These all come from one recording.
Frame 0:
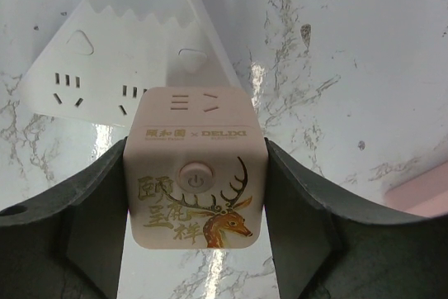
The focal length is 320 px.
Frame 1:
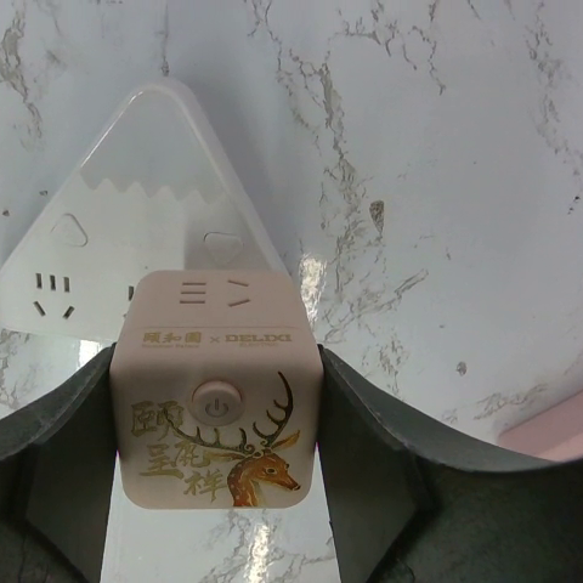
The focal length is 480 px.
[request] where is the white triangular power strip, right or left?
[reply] Left
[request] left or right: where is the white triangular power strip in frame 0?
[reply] Left
